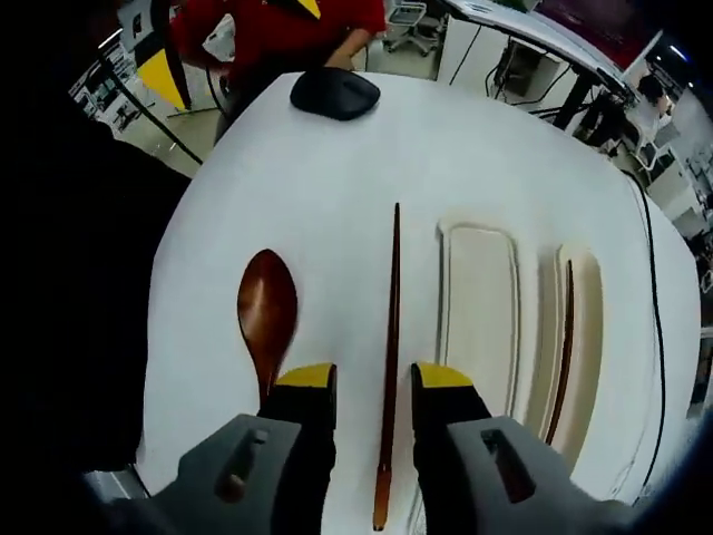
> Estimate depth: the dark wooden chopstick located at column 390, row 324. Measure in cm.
13.1 centimetres.
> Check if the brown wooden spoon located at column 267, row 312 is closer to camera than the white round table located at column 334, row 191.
Yes.
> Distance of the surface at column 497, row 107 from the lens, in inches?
8.2 inches.
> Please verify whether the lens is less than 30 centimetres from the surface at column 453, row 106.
Yes.
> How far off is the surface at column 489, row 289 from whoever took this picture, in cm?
13.5 centimetres.
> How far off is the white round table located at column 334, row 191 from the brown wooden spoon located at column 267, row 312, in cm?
9.5 centimetres.
